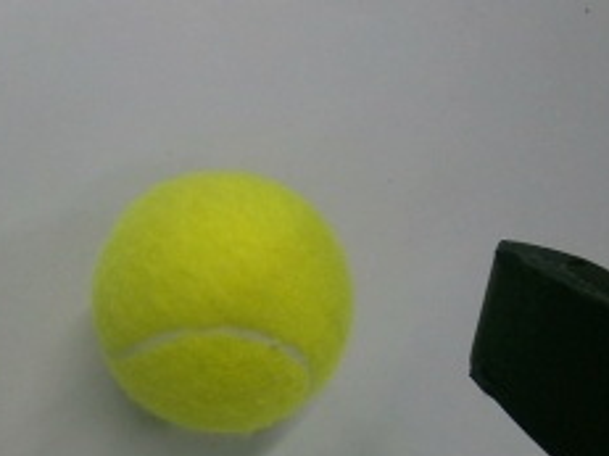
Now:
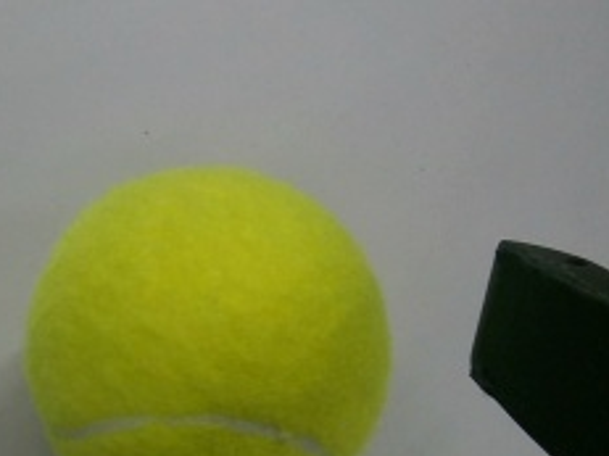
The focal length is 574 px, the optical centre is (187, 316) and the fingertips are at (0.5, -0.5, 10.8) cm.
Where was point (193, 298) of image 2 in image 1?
[213, 250]
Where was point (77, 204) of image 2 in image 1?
[116, 208]
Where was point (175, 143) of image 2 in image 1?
[190, 162]
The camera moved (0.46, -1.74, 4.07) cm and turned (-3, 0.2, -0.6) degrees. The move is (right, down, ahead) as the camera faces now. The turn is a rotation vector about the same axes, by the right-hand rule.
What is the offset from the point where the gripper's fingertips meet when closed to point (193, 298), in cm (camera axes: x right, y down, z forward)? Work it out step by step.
In image 1: (213, 250)
Lens distortion: small
Corrected for the turn = (213, 250) rotated by (3, -0.2, 0.6) degrees = (212, 220)
Disparity in y = 220 - 298 = -78 px
Pixels from centre = 220 - 316 = -96 px
Depth = (focal length * move down - pixels from centre * move ahead) / disparity = (574 * (-1.74) - (-96) * 4.07) / (-78) = (-998.76 - (-390.72)) / (-78) = -608.04 / (-78) = 7.8 cm
Right of the camera = (x - centre x) * depth / focal length = (193 - 187) * 7.8 / 574 = 0.1 cm
Down from the camera = (y - centre y) * depth / focal length = (298 - 316) * 7.8 / 574 = -0.2 cm
From the fingertips = (right, down, depth) - fingertips = (0.1, -0.2, 7.8) - (0.5, -0.5, 10.8) = (-0.4, 0.3, -3.0) cm
Would closing now pinch that exact spot? maybe
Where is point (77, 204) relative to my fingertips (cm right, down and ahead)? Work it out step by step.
In image 1: (116, 208)
Lens distortion: small
Corrected for the turn = (116, 208) rotated by (3, -0.2, 0.6) degrees = (114, 176)
Disparity in x = 114 - 77 = 37 px
Pixels from centre = 114 - 187 = -73 px
Depth = (focal length * move right - pixels from centre * move ahead) / disparity = (574 * 0.46 - (-73) * 4.07) / 37 = (264.04 - (-297.11)) / 37 = 561.15 / 37 = 15.2 cm
Right of the camera = (x - centre x) * depth / focal length = (77 - 187) * 15.2 / 574 = -2.9 cm
Down from the camera = (y - centre y) * depth / focal length = (204 - 316) * 15.2 / 574 = -3.0 cm
From the fingertips = (right, down, depth) - fingertips = (-2.9, -3.0, 15.2) - (0.5, -0.5, 10.8) = (-3.4, -2.5, 4.4) cm
Would closing now pinch that exact spot? no
